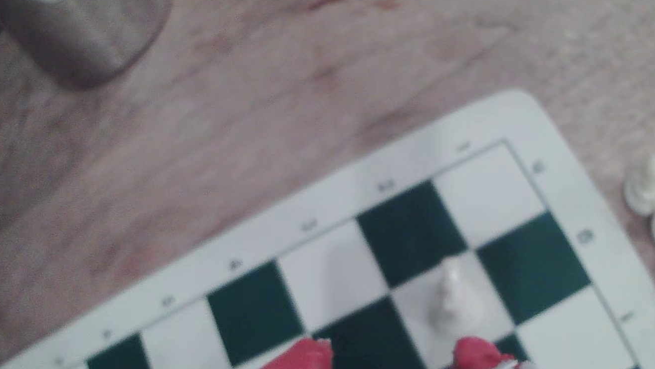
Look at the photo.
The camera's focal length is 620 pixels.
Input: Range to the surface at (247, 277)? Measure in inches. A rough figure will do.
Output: Approx. 11 in
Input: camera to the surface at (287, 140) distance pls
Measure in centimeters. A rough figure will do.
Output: Approx. 30 cm
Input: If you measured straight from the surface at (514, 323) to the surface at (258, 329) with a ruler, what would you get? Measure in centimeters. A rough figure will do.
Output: Approx. 11 cm
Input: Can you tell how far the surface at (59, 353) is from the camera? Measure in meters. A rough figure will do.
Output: Approx. 0.28 m
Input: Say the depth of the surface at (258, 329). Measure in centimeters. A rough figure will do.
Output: Approx. 26 cm
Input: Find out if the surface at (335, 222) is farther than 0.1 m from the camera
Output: Yes
